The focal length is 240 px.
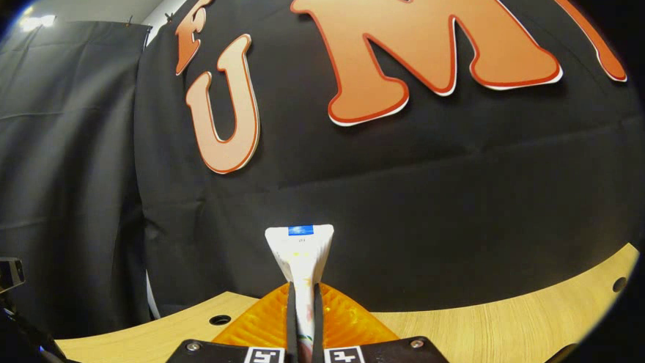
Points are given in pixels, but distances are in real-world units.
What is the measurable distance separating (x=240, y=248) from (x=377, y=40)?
497mm

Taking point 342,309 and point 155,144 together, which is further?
point 155,144

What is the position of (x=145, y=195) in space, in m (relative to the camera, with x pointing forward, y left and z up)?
(0.541, 0.516, -0.046)

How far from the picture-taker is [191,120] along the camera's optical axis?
49.2cm

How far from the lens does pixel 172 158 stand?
545 mm

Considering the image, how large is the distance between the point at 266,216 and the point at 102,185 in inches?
20.88

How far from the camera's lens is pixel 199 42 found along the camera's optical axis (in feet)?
1.463

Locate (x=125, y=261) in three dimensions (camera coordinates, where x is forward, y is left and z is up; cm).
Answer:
(46.7, 57.5, -27.2)

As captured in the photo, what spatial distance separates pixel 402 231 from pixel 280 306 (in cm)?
22.4

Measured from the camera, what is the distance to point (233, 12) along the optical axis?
37.0 cm

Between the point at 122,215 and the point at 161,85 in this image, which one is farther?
the point at 161,85

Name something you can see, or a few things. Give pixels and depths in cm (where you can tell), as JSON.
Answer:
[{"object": "counter", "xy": [489, 344]}, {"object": "toothpaste tube", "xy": [299, 252], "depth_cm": 14.0}]

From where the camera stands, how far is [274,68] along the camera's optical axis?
0.334 metres

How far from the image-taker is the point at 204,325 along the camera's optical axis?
34.6cm

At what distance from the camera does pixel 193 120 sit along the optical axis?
19.18 inches

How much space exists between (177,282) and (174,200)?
0.911ft

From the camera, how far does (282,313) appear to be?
9.6cm

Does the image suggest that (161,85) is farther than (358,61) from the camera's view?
Yes
